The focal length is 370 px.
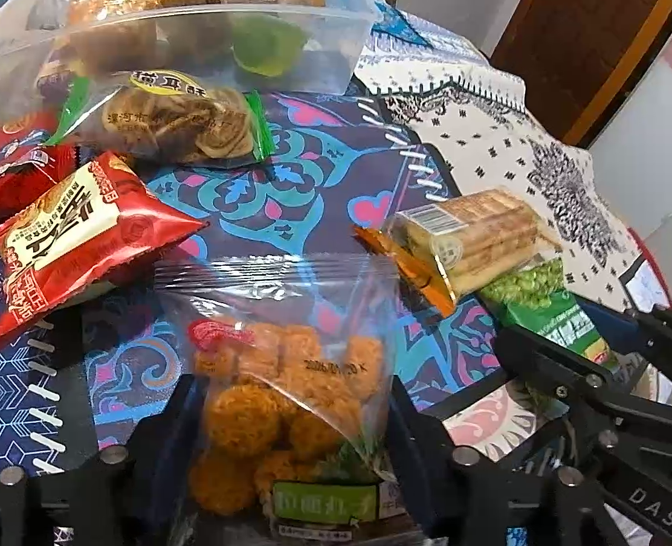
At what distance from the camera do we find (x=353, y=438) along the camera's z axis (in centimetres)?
8.6

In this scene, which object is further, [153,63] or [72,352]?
[153,63]

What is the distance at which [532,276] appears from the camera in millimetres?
152

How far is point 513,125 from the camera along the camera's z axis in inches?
10.97

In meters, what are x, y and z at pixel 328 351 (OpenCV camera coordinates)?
(-0.002, 0.022, 0.101)

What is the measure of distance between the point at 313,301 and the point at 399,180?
0.109 metres

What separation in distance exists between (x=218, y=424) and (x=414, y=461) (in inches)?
1.93

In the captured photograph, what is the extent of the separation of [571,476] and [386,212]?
14.1cm

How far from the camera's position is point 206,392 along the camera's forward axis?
0.092 m

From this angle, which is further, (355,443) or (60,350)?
(60,350)

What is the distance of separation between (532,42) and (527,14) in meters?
0.171

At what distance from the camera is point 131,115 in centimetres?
13.2

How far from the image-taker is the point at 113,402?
0.345 feet

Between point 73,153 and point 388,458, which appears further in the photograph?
point 73,153

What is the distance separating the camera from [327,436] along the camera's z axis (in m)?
0.085

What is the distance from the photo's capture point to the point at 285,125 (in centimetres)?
20.1

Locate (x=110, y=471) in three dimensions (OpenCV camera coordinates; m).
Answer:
(-0.047, 0.042, 0.059)
